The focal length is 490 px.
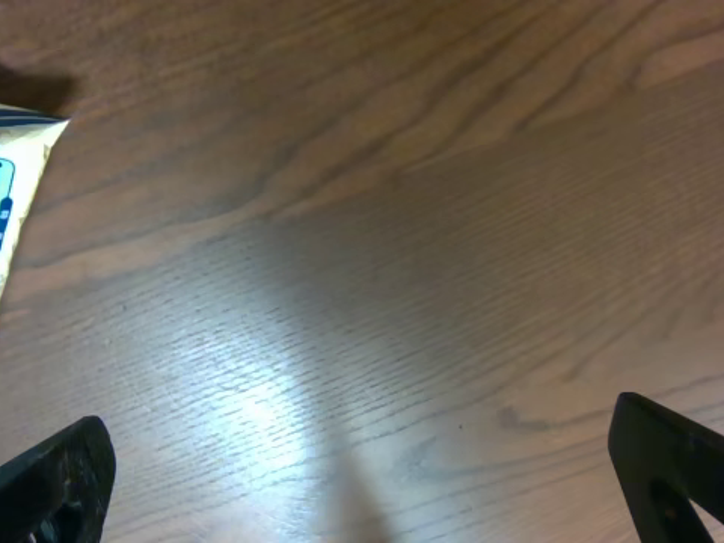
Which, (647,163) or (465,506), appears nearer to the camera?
(647,163)

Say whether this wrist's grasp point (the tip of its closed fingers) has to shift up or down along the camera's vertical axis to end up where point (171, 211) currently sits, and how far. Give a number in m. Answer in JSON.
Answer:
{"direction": "up", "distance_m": 0.066}

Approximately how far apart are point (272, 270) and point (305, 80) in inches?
4.04

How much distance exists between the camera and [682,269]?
0.335m

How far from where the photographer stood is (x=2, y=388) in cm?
26.3

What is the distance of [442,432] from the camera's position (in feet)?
1.105

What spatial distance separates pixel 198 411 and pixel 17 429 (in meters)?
0.101

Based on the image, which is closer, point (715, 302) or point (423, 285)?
point (423, 285)

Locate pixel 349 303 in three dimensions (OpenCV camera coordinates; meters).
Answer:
(-0.008, 0.019, 0.291)

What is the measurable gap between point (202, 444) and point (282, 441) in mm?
49

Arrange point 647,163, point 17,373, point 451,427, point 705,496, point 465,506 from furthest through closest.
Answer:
point 465,506
point 451,427
point 647,163
point 17,373
point 705,496

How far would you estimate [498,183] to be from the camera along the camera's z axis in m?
0.286

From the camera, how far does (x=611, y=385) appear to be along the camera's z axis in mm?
355

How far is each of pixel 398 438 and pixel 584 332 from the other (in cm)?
14.4

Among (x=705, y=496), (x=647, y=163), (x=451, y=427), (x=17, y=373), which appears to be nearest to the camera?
(x=705, y=496)

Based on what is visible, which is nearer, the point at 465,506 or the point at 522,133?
the point at 522,133

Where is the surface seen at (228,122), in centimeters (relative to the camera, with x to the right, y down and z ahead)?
(-6.8, -7.5, 24.5)

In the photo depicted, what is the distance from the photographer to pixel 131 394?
28.0 cm

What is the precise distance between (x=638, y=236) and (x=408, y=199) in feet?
0.520

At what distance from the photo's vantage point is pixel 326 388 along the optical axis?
1.005 feet

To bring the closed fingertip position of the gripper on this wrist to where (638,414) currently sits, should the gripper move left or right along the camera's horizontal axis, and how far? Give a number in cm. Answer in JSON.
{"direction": "right", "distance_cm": 5.2}

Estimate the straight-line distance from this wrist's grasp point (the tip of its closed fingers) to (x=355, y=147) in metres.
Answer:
0.195

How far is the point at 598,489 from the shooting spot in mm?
387

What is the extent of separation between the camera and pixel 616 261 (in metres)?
0.321

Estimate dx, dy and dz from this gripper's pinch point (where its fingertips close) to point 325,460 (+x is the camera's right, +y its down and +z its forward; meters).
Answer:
(-0.021, 0.091, 0.229)

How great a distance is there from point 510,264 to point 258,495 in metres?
0.222

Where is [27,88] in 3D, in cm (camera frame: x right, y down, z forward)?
(-15.6, -8.6, 22.1)
